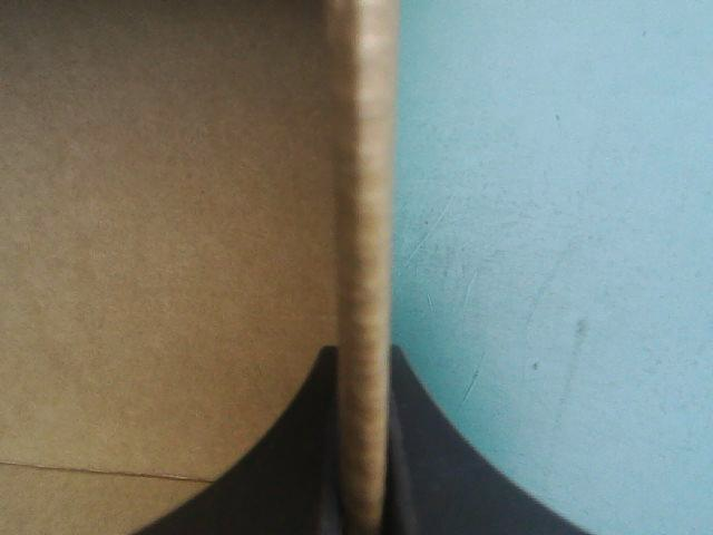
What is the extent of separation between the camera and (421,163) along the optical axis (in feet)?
1.31

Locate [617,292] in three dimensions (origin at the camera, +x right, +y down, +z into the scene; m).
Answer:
(0.167, 0.032, 0.353)

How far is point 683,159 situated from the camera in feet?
1.21

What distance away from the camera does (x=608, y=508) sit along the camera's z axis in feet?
1.05

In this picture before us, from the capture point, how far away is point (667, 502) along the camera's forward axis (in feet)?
1.04

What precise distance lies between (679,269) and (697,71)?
141 millimetres

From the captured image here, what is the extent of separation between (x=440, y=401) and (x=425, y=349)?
0.03m

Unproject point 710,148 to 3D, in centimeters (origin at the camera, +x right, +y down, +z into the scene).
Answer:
(23.4, -6.1, 36.7)

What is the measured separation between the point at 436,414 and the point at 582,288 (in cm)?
30.0

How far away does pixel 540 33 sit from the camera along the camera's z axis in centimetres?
40.9

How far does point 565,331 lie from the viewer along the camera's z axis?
0.35 meters

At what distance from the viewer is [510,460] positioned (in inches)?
13.26

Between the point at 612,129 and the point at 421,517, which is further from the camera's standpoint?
the point at 612,129

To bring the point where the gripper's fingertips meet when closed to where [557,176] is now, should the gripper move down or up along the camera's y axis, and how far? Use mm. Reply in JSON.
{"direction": "up", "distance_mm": 77}

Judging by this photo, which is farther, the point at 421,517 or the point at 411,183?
the point at 411,183

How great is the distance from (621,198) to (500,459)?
186 millimetres

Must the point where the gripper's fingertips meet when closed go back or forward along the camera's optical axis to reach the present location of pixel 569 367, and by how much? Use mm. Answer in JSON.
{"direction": "forward", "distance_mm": 223}

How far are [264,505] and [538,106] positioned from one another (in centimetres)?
38.1

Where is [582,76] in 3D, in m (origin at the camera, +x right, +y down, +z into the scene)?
(0.161, -0.118, 0.394)

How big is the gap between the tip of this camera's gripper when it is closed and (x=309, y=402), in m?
0.03

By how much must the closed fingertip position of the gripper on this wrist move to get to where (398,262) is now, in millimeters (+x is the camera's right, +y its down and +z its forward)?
(29, -18, 262)

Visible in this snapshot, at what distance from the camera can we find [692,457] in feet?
1.05

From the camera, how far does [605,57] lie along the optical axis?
0.40 m

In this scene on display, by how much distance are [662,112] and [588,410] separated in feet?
0.68

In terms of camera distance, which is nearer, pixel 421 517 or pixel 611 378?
pixel 421 517
